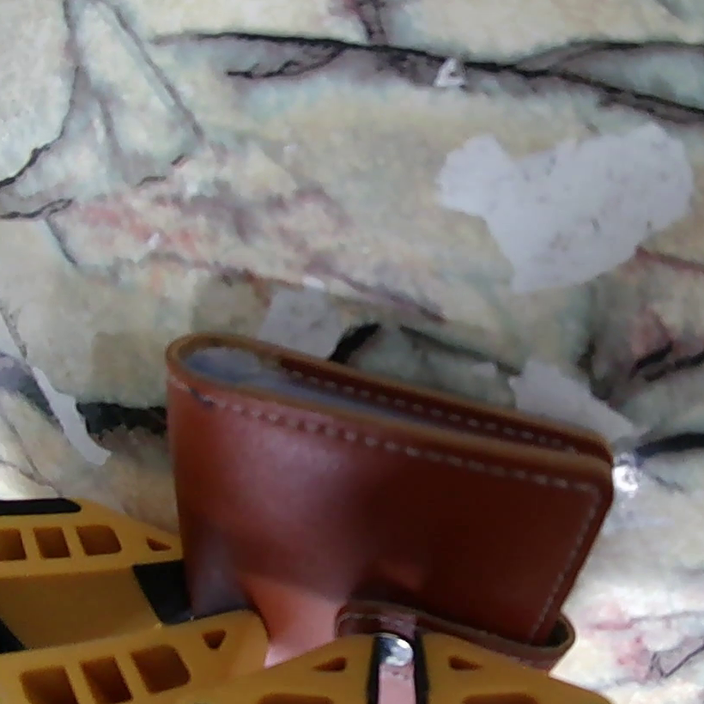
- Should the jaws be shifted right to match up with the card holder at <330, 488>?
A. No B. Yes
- A
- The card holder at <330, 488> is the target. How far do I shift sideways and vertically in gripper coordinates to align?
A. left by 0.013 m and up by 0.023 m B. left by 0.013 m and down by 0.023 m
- A
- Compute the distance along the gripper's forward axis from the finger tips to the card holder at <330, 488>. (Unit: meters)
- 0.007 m.
